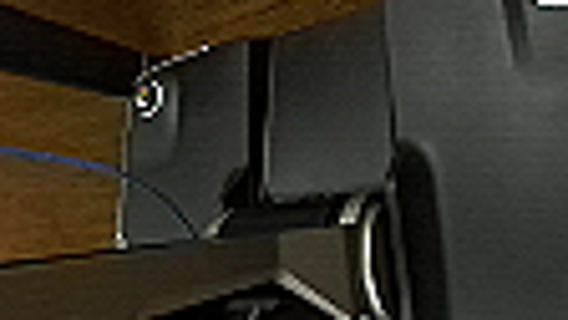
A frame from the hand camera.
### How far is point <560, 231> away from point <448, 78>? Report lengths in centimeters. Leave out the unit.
17.4

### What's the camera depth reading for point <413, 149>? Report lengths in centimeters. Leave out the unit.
44.3

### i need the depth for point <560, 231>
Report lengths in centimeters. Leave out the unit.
37.0

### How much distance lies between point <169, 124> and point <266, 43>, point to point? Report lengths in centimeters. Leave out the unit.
17.8

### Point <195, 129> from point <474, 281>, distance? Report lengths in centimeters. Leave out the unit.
40.3

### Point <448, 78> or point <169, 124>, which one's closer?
point <448, 78>

